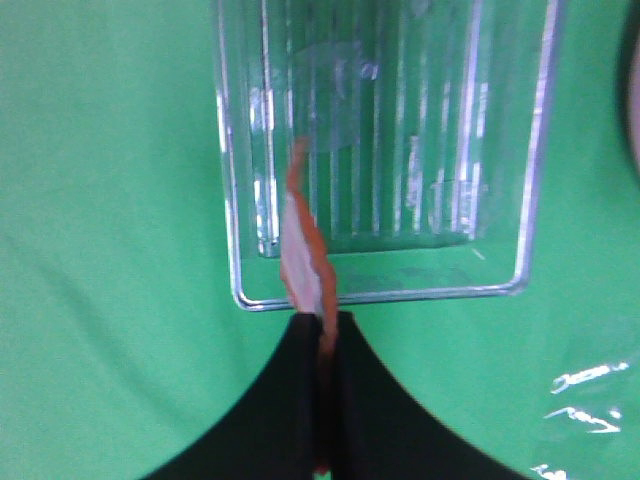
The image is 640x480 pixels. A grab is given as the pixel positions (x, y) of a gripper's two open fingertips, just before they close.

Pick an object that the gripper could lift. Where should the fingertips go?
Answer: [[436, 233], [480, 301]]

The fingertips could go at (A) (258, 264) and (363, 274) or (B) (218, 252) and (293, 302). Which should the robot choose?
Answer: B

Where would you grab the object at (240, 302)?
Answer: [[208, 252], [307, 299]]

